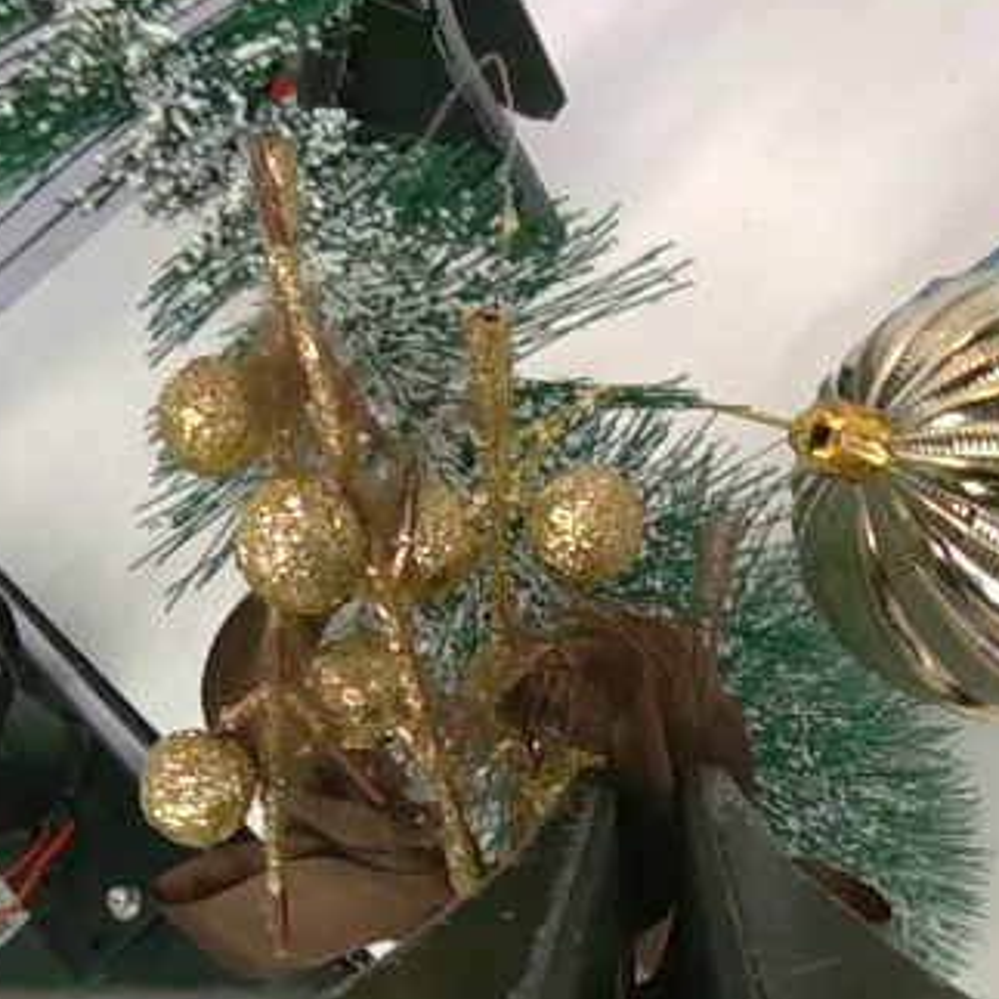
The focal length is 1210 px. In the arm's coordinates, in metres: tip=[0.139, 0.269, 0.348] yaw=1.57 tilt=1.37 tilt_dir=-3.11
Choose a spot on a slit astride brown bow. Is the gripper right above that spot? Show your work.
Slit astride brown bow: pixel (644, 703)
Spot straight below the gripper: (647, 797)
Gap right in the image ≈ 0.001 m
Gap up in the image ≈ 0.010 m
Image right, in the arm's axes = (cos(yaw), sin(yaw)) = (cos(1.57), sin(1.57)) = (0.001, 1.000)
Image up, in the arm's axes = (-sin(yaw), cos(yaw)) = (-1.000, 0.001)
Move = gap right × image right + gap up × image up = 0.001 × (0.001, 1.000) + 0.010 × (-1.000, 0.001) = (-0.010, 0.001) m
Goal = tip + move = (0.139, 0.269) + (-0.010, 0.001) = (0.129, 0.270) m
Length of the move = √((-0.010)² + 0.001²) = 0.010 m
Lined up (within 0.02 m)? 0.010 < 0.02, so yes
